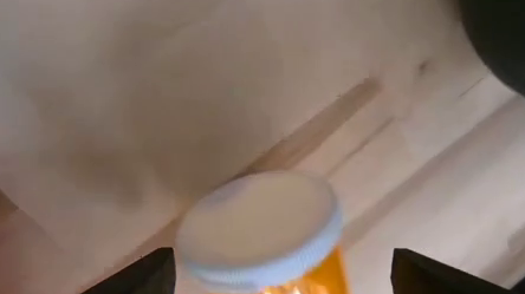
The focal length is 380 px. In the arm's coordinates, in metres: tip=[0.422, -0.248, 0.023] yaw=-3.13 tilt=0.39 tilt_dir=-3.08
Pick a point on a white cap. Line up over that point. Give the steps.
White cap: pixel (260, 230)
Spot straight below the gripper: (290, 260)
Offset right in the image ≈ -0.012 m
Offset up in the image ≈ 0.014 m
Image right, in the arm's axes = (cos(yaw), sin(yaw)) = (cos(-3.13), sin(-3.13)) = (-1.000, -0.012)
Image up, in the arm's axes = (-sin(yaw), cos(yaw)) = (0.012, -1.000)
Move = offset right · image right + offset up · image up = -0.012 · (-1.000, -0.012) + 0.014 · (0.012, -1.000) = (0.012, -0.014) m
New position = tip + move = (0.422, -0.248) + (0.012, -0.014) = (0.434, -0.262) m
Distance to move = √(0.012² + (-0.014)²) = 0.018 m
Lined up before moving (within 0.02 m)? 0.018 < 0.02, so yes
